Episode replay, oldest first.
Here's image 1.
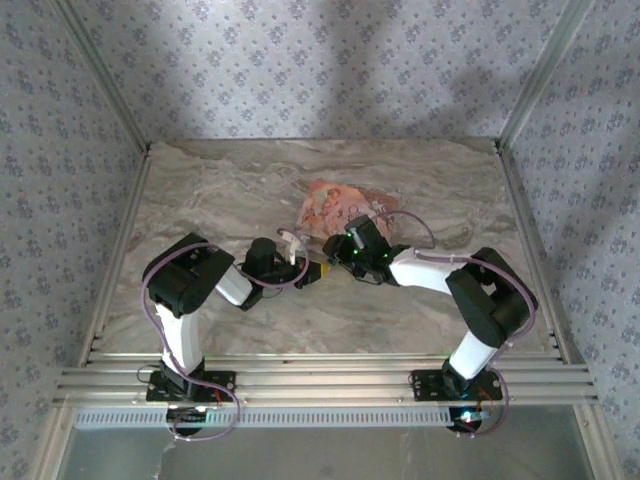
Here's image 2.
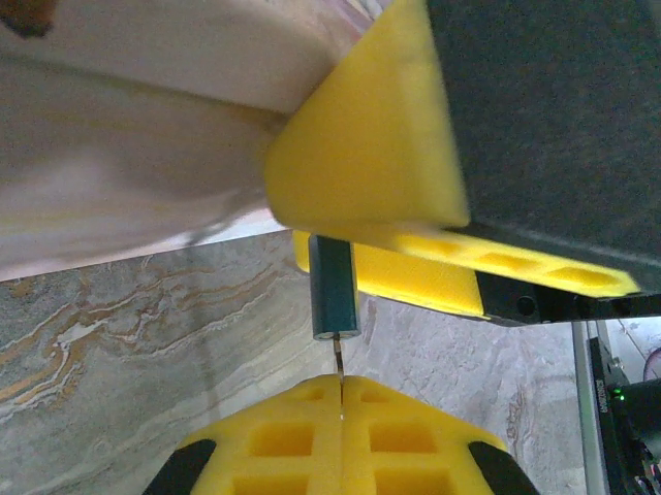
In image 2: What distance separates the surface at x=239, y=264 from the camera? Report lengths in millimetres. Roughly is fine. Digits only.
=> 143
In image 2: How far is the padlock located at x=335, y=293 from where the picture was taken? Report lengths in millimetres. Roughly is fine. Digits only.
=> 91
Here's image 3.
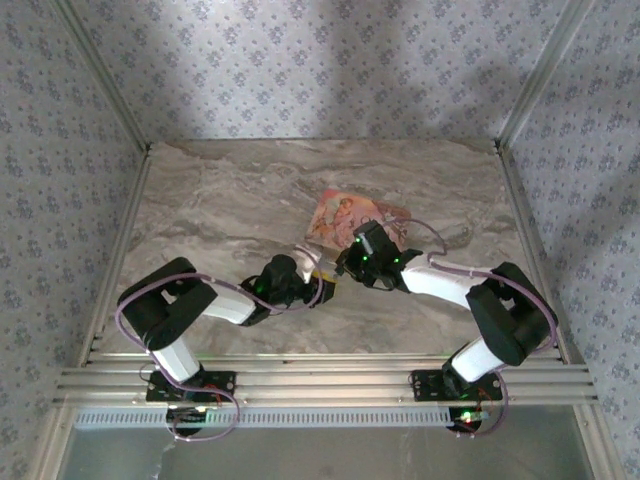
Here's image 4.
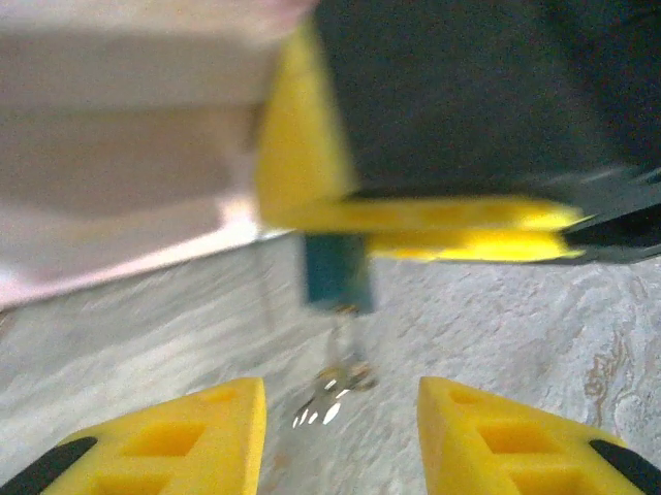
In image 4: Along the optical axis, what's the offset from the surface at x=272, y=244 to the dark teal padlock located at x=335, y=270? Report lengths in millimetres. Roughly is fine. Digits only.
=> -67
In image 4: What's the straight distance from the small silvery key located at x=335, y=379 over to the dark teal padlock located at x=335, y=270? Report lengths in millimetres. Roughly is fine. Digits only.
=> 64
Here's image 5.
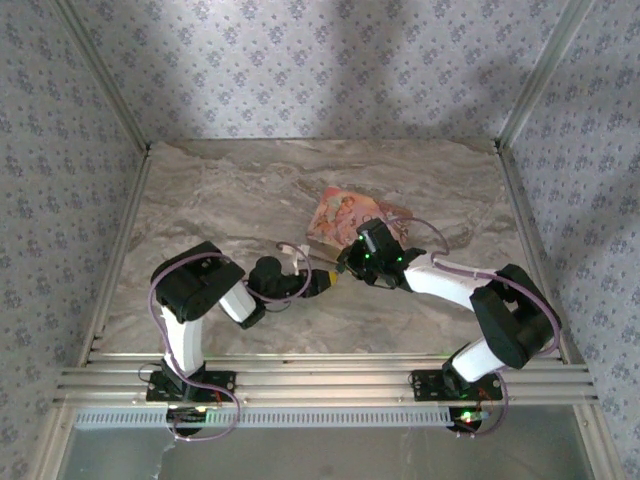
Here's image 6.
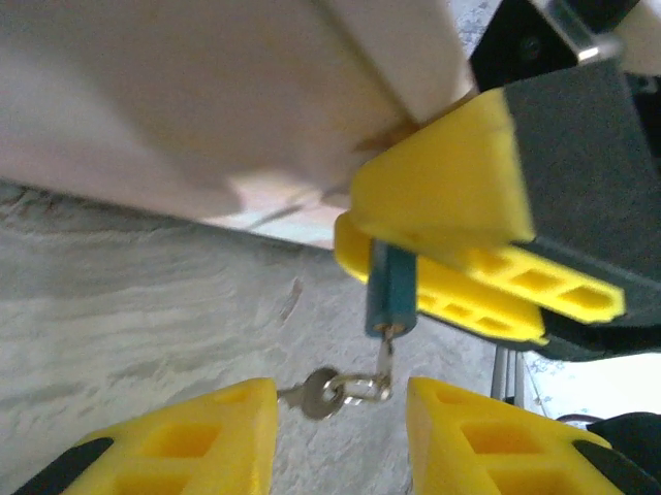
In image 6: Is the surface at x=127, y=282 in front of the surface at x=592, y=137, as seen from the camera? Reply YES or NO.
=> NO.
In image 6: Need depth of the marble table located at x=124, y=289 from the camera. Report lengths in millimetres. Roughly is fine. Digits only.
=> 107
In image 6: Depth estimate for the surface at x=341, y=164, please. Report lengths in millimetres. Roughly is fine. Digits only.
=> 105
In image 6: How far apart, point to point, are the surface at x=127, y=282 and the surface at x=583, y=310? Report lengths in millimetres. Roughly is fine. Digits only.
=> 111
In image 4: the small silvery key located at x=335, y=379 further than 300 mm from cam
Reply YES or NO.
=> NO.
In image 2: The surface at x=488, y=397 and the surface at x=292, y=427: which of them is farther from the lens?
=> surface at x=488, y=397
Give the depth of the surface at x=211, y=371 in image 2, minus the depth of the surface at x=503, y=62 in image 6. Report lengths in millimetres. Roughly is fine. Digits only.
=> -33
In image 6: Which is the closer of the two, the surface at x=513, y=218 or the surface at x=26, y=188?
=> surface at x=513, y=218
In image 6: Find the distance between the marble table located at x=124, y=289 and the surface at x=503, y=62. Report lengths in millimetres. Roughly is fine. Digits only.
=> 150
